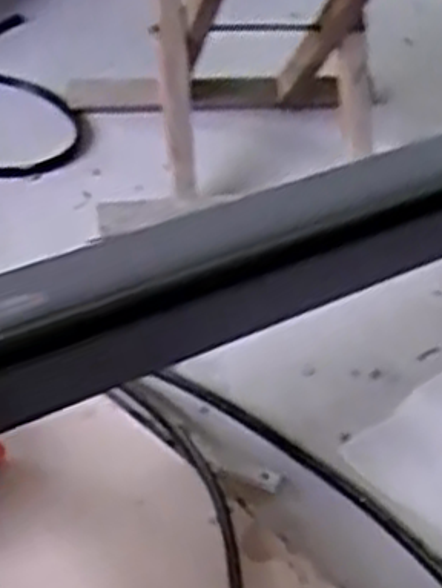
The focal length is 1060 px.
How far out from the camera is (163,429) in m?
0.731

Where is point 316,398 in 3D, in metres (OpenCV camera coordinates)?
(0.074, 0.081, 0.811)

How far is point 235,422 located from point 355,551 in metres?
0.143

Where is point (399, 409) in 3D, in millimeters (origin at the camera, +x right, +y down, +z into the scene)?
(130, 84, 759)

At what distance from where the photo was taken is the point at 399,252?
26.07 inches

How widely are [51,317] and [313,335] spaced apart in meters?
0.314

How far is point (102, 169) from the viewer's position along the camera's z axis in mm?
976

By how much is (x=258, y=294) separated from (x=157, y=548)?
0.176 meters

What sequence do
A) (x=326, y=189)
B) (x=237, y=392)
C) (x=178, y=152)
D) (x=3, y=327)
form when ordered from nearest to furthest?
(x=3, y=327) < (x=326, y=189) < (x=237, y=392) < (x=178, y=152)

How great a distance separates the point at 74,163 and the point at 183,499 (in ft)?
1.372

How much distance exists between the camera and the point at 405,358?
0.819 meters

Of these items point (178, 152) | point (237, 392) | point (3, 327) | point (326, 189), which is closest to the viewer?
point (3, 327)

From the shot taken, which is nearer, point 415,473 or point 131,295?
point 131,295

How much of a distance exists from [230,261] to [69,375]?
0.354ft

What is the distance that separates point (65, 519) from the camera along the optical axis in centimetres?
66.2

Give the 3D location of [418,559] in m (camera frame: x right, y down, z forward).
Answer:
(0.123, 0.165, 0.643)

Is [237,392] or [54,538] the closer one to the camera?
[54,538]

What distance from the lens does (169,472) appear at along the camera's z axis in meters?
0.693

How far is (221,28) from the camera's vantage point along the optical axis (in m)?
0.916

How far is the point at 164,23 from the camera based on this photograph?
910mm

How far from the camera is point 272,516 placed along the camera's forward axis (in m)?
0.679

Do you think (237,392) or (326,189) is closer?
(326,189)

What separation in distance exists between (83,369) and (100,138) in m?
0.506
